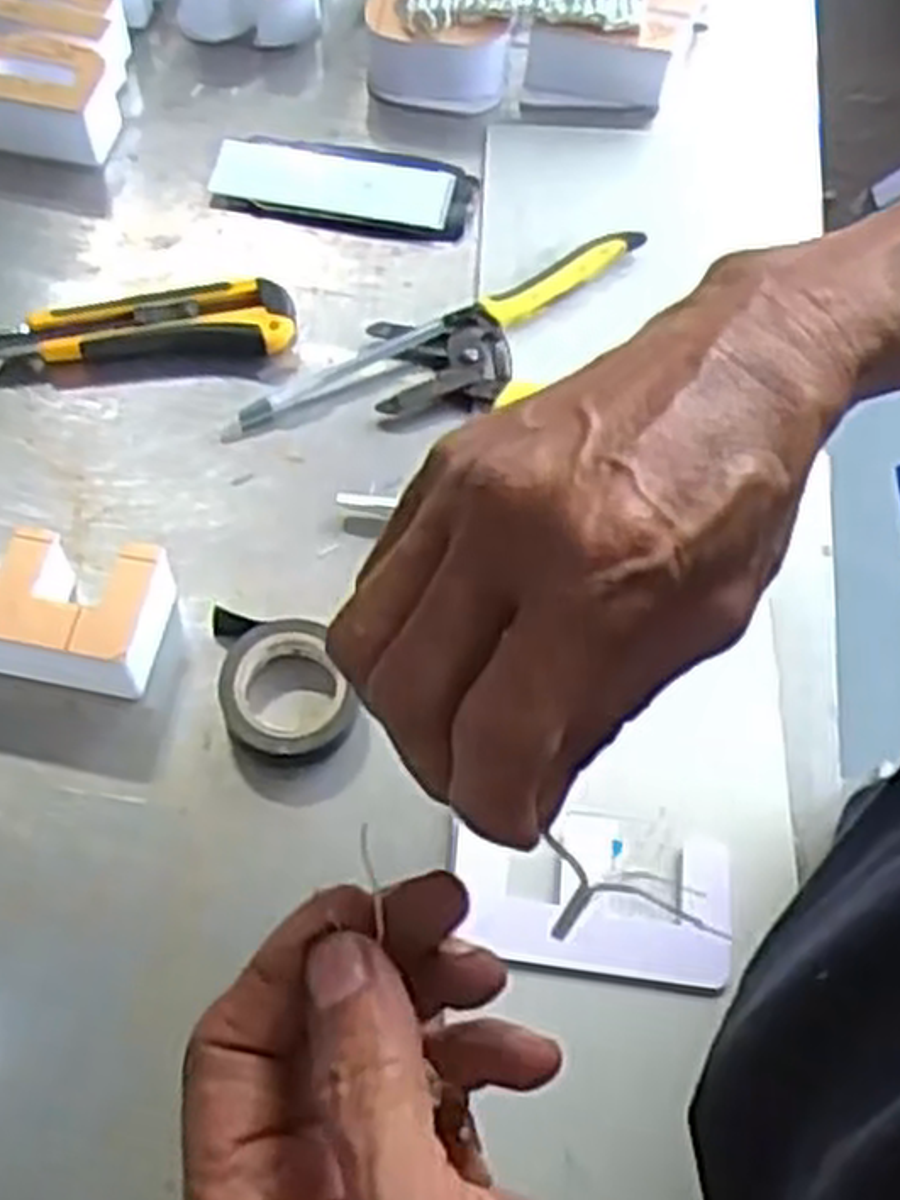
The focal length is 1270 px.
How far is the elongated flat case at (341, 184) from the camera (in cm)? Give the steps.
Edge pixels: (213, 168), (472, 209)
True size ≈ 14.9 cm
Size in pixels = sqrt((472 - 213)^2 + (209 - 168)^2) = 262 px
Distance from the camera = focal length * true size / size in pixels = 1270 * 14.9 / 262 = 72.2 cm
